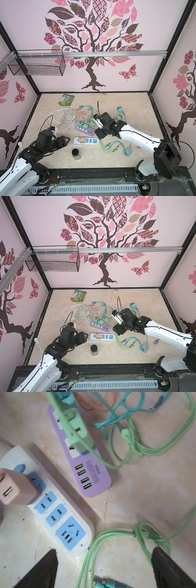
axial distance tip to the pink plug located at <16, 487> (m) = 0.071
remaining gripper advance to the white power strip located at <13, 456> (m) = 0.139
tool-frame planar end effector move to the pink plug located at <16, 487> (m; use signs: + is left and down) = +0.103, -0.016
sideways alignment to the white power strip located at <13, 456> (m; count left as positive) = +0.143
